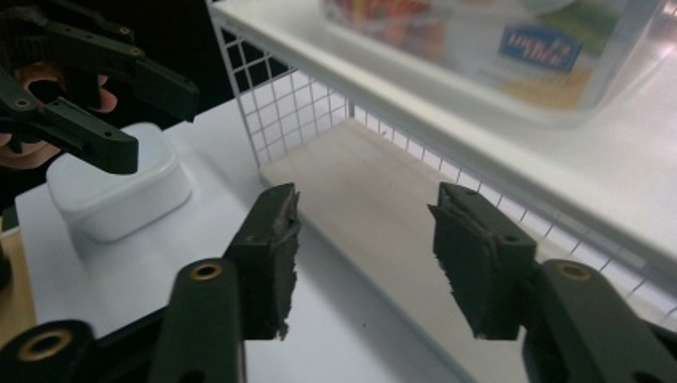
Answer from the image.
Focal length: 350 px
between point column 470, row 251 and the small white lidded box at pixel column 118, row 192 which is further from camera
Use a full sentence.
Of point column 470, row 251 and the small white lidded box at pixel column 118, row 192, the camera is farther from the small white lidded box at pixel column 118, row 192.
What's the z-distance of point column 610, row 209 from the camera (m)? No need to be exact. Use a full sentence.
Point column 610, row 209 has a depth from the camera of 0.12 m.
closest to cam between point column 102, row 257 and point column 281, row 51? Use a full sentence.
Comparing point column 102, row 257 and point column 281, row 51, the smaller distance from the camera belongs to point column 281, row 51.
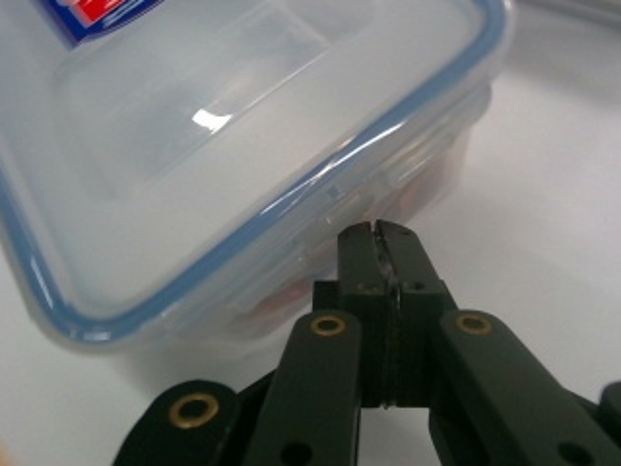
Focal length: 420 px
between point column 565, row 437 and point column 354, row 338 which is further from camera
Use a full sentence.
Of point column 565, row 437 and point column 354, row 338, the camera is farther from point column 354, row 338.
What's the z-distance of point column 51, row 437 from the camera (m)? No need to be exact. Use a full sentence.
Point column 51, row 437 has a depth from the camera of 0.15 m.
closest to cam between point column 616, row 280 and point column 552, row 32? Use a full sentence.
Comparing point column 616, row 280 and point column 552, row 32, the smaller distance from the camera belongs to point column 616, row 280.
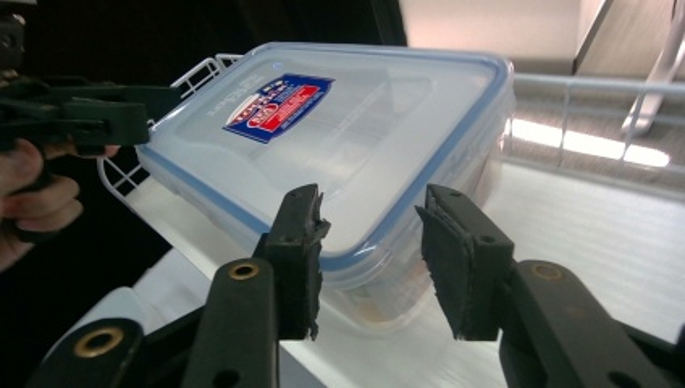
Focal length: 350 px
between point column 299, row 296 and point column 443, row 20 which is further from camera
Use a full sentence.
Of point column 299, row 296 and point column 443, row 20, the camera is farther from point column 443, row 20.
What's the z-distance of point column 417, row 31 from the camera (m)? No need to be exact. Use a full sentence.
Point column 417, row 31 has a depth from the camera of 1.62 m.
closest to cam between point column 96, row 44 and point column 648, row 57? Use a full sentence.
Comparing point column 96, row 44 and point column 648, row 57, the smaller distance from the camera belongs to point column 96, row 44.
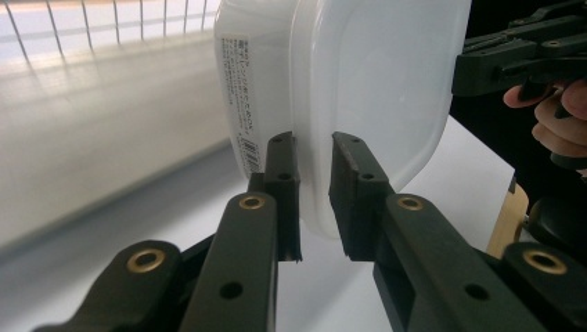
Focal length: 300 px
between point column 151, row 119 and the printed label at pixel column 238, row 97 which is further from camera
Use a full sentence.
Of point column 151, row 119 and the printed label at pixel column 238, row 97, the camera is farther from point column 151, row 119.
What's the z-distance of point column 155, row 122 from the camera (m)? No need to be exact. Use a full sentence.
Point column 155, row 122 has a depth from the camera of 0.26 m.
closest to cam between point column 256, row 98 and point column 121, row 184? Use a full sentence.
Comparing point column 256, row 98 and point column 121, row 184, the smaller distance from the camera belongs to point column 256, row 98.
